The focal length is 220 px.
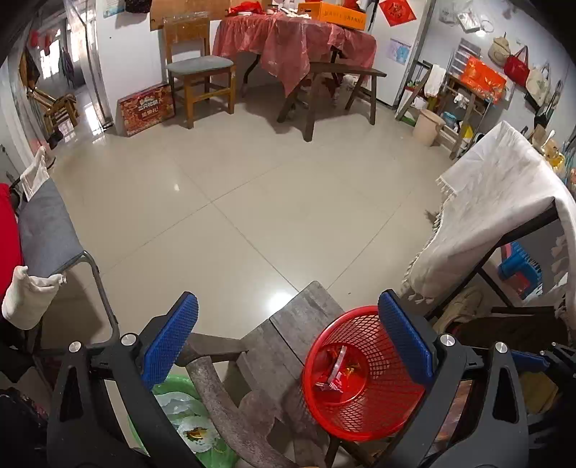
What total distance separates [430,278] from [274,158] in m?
0.966

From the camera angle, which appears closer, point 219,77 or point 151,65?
point 151,65

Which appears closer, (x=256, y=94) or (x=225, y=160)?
(x=225, y=160)

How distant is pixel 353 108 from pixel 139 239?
1989 millimetres

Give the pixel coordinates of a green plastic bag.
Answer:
(219, 454)

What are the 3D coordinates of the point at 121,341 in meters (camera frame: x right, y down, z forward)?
(-0.063, 0.042, 0.058)

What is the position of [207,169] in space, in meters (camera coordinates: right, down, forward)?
(-0.409, -0.309, 1.043)

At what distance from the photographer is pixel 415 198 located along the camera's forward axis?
1139 millimetres

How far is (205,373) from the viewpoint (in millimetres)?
165

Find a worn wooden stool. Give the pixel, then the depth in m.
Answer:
(288, 345), 0.408 m

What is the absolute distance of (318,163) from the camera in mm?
1177

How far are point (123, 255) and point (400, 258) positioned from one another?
3.830 ft

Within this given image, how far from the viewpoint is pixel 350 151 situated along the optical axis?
130.5cm

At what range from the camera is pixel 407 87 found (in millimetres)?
1786

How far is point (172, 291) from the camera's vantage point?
67.3 cm

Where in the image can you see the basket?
[360, 374]

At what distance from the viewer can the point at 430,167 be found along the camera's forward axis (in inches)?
55.42

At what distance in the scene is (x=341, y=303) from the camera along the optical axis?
2.406ft

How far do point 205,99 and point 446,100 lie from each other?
87.41 inches
